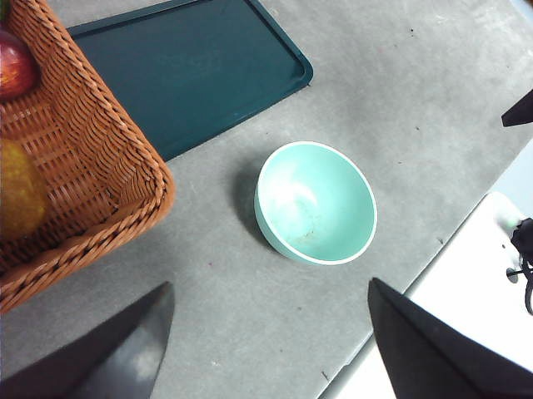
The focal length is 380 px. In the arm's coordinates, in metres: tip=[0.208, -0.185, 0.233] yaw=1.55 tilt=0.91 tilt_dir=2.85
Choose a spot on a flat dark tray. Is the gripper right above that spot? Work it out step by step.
Flat dark tray: at (191, 70)
Spot straight below the gripper: (188, 362)
Gap right in the picture ≈ -0.029 m
Gap up in the picture ≈ 0.287 m
Picture right, in the arm's axes = (cos(yaw), sin(yaw)) = (cos(1.55), sin(1.55)) = (0.021, 1.000)
Picture up, in the arm's axes = (-sin(yaw), cos(yaw)) = (-1.000, 0.021)
Move = gap right × picture right + gap up × picture up = -0.029 × (0.021, 1.000) + 0.287 × (-1.000, 0.021) = (-0.288, -0.023) m
Goal = tip + move = (0.208, -0.185) + (-0.288, -0.023) = (-0.080, -0.208) m
Distance to move = √((-0.288)² + (-0.023)²) = 0.289 m
Lined up (within 0.02 m)? 0.289 ≥ 0.02, so no
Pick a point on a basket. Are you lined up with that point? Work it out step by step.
Basket: at (76, 174)
Spot straight below the gripper: (188, 362)
Gap right in the picture ≈ -0.108 m
Gap up in the picture ≈ 0.138 m
Picture right, in the arm's axes = (cos(yaw), sin(yaw)) = (cos(1.55), sin(1.55)) = (0.021, 1.000)
Picture up, in the arm's axes = (-sin(yaw), cos(yaw)) = (-1.000, 0.021)
Move = gap right × picture right + gap up × picture up = -0.108 × (0.021, 1.000) + 0.138 × (-1.000, 0.021) = (-0.140, -0.105) m
Goal = tip + move = (0.208, -0.185) + (-0.140, -0.105) = (0.068, -0.290) m
Distance to move = √((-0.140)² + (-0.105)²) = 0.175 m
Lined up (within 0.02 m)? 0.175 ≥ 0.02, so no
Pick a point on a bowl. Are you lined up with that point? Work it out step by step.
Bowl: at (315, 203)
Spot straight below the gripper: (188, 362)
Gap right in the picture ≈ 0.118 m
Gap up in the picture ≈ 0.158 m
Picture right, in the arm's axes = (cos(yaw), sin(yaw)) = (cos(1.55), sin(1.55)) = (0.021, 1.000)
Picture up, in the arm's axes = (-sin(yaw), cos(yaw)) = (-1.000, 0.021)
Move = gap right × picture right + gap up × picture up = 0.118 × (0.021, 1.000) + 0.158 × (-1.000, 0.021) = (-0.156, 0.121) m
Goal = tip + move = (0.208, -0.185) + (-0.156, 0.121) = (0.052, -0.064) m
Distance to move = √((-0.156)² + 0.121²) = 0.197 m
Lined up (within 0.02 m)? 0.197 ≥ 0.02, so no
